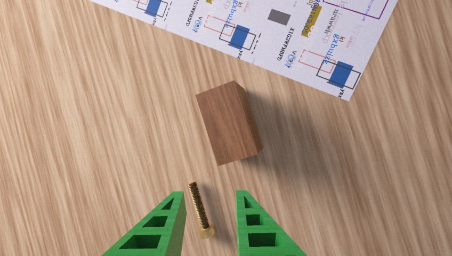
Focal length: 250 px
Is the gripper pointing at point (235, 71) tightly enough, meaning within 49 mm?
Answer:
Yes.
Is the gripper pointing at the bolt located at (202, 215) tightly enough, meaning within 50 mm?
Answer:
No.
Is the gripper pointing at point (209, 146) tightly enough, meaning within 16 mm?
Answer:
No.
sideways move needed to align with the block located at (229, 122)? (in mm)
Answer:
right 10
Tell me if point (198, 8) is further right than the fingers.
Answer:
No.
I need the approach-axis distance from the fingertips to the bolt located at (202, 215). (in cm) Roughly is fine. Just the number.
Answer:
6
